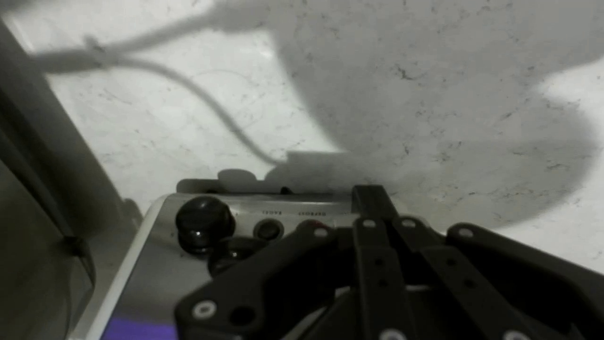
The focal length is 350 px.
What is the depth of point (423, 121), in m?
0.184
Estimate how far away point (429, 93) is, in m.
0.172
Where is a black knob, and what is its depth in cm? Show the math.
Pixel: (204, 217)
Edge pixels: (178, 236), (229, 211)
Span in the image = sqrt((229 - 178)^2 + (236 - 211)^2) = 57 px
True span: about 2.8 cm
Distance = focal length * true span / span in the image = 350 * 2.8 / 57 = 17.2 cm
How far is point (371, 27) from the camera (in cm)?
15.1
